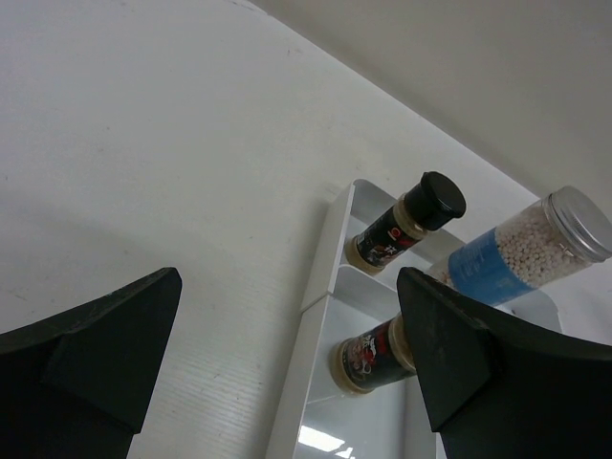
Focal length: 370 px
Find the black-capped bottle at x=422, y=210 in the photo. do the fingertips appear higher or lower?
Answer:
lower
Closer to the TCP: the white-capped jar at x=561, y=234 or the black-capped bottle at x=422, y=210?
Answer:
black-capped bottle
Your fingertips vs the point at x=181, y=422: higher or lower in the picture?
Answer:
higher
